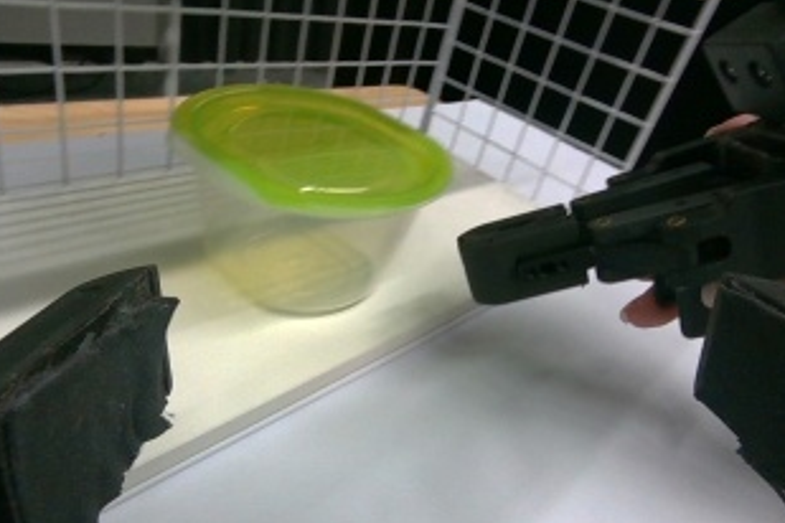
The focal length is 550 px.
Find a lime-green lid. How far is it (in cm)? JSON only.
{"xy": [326, 158], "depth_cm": 21.7}
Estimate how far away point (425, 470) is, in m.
0.195
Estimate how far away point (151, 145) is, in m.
0.309
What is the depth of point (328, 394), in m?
0.212
